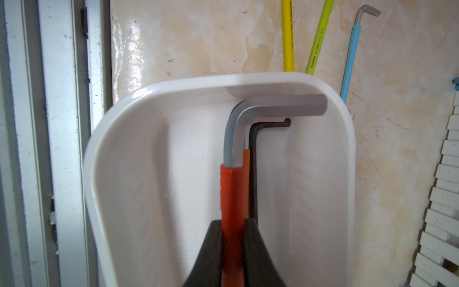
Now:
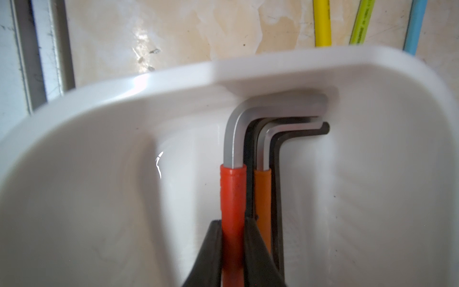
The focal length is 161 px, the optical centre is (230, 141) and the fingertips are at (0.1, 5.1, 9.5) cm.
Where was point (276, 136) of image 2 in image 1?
[254, 125]
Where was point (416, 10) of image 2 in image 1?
[351, 47]
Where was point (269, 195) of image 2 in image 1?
[248, 167]
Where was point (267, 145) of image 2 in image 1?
[248, 131]
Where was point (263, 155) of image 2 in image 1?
[244, 138]
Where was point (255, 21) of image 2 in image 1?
[243, 45]
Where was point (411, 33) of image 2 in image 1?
[348, 62]
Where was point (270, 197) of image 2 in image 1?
[249, 169]
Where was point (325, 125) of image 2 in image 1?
[287, 120]
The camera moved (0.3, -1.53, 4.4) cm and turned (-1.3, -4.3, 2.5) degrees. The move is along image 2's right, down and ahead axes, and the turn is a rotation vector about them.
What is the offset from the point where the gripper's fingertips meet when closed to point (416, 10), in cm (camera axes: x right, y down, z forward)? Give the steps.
Same point in image 1: (351, 47)
Lens distortion: small
Without the rotation = (351, 47) rotated by (1.3, 4.3, -2.5) degrees = (368, 30)
Parallax in x = 368 − 416 = -48 px
Pixels from centre = 368 − 230 = 138 px
Depth = (focal length × move right − pixels from centre × move ahead) ÷ parallax = (161 × 0.3 − 138 × 4.4) ÷ (-48) = (48.3 − 607.2) ÷ (-48) = -558.9 ÷ (-48) = 11.6 cm
Right of the camera ≈ 13.5 cm
Down from the camera ≈ -8.9 cm
Offset = (right, down, depth) − fingertips = (13.5, -8.9, 11.6) − (0.1, 5.1, 9.5) = (13.4, -14.0, 2.1) cm
If I closed now, would that point be between the fingertips? no
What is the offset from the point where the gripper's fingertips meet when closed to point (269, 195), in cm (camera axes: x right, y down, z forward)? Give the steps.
Same point in image 1: (248, 167)
Lens distortion: small
Without the rotation = (248, 167) rotated by (1.3, 4.3, -2.5) degrees = (261, 162)
Parallax in y = 162 − 195 = -33 px
Pixels from centre = 162 − 141 = 21 px
Depth = (focal length × move down − pixels from centre × move ahead) ÷ parallax = (161 × (-1.53) − 21 × 4.4) ÷ (-33) = (-246.33 − 92.4) ÷ (-33) = -338.73 ÷ (-33) = 10.3 cm
Right of the camera ≈ 2.5 cm
Down from the camera ≈ 3.2 cm
Offset = (right, down, depth) − fingertips = (2.5, 3.2, 10.3) − (0.1, 5.1, 9.5) = (2.4, -1.9, 0.8) cm
If I closed now, would that point be between the fingertips? maybe
